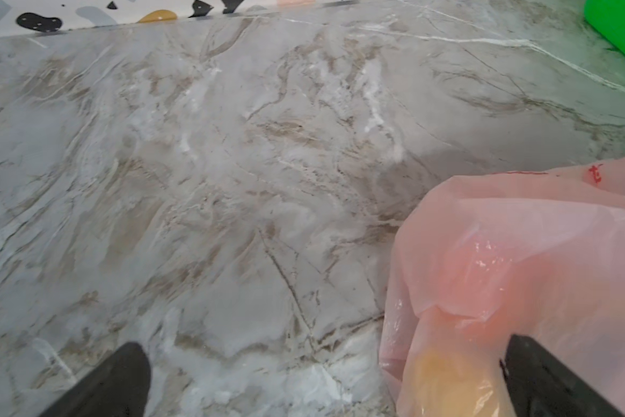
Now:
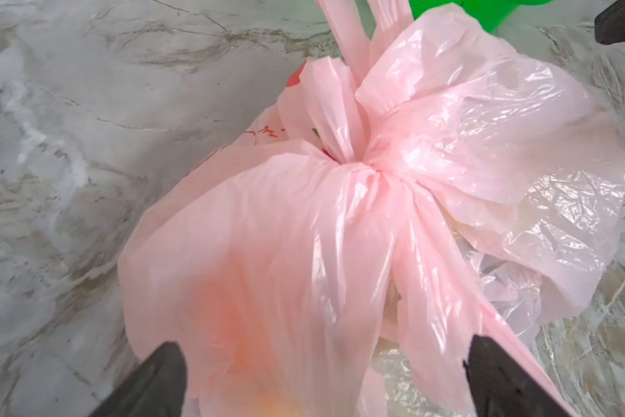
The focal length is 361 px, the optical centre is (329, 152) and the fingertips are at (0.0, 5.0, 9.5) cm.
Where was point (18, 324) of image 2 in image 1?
[343, 228]
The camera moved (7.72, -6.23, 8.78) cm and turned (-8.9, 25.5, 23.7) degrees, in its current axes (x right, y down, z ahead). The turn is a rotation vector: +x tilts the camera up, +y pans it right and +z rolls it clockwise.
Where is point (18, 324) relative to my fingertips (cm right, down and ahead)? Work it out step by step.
Match in image 1: (343, 228)
Lens distortion: small
Corrected for the turn = (343, 228) rotated by (8.9, -25.5, -23.7) degrees = (200, 197)
Parallax in x = 200 - 18 = 182 px
Pixels from centre = 200 - 329 = -129 px
Depth = (focal length * move right - pixels from centre * move ahead) / parallax = (361 * 7.72 - (-129) * 8.78) / 182 = (2786.92 - (-1132.62)) / 182 = 3919.54 / 182 = 21.5 cm
Right of the camera ≈ -18.6 cm
Down from the camera ≈ 9.5 cm
Offset = (right, down, depth) - fingertips = (-18.6, 9.5, 21.5) - (0.0, 5.0, 9.5) = (-18.6, 4.5, 12.0) cm
If I closed now, would that point be between the fingertips? no
